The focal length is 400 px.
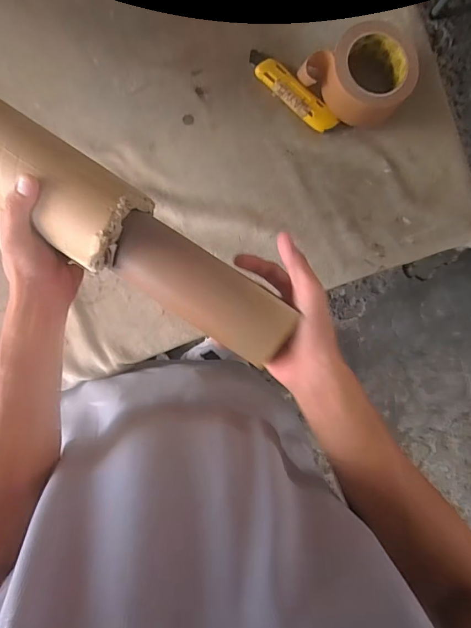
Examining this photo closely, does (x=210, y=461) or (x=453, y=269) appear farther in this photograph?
(x=453, y=269)

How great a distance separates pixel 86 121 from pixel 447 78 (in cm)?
131.6

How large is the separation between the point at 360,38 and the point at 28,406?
56.6cm

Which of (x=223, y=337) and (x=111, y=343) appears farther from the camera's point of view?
(x=111, y=343)

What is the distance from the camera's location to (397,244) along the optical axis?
57.2 cm

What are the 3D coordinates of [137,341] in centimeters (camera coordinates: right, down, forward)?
(-13.8, 3.8, 56.4)

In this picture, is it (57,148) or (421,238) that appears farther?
(421,238)

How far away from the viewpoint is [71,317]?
1.827 ft

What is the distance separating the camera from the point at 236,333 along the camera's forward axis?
0.34m

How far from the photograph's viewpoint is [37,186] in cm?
31.7

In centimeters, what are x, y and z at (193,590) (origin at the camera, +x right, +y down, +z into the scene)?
(-2.0, 13.1, 19.1)

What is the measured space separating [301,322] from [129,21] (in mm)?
496

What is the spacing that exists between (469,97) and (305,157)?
1177mm

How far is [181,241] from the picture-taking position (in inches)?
14.06

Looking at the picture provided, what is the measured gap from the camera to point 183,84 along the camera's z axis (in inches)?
21.75

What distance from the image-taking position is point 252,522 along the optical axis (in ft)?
0.79

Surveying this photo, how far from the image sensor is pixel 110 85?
547 millimetres

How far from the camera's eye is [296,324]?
0.33 metres

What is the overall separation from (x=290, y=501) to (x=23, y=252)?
291 millimetres

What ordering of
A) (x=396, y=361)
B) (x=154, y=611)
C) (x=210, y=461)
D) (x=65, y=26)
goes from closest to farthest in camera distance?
(x=154, y=611) → (x=210, y=461) → (x=65, y=26) → (x=396, y=361)

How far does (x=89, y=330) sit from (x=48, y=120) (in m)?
0.29

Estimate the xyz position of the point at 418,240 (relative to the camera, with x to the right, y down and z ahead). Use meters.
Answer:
(0.262, -0.104, 0.575)

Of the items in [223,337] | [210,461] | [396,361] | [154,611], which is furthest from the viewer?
[396,361]
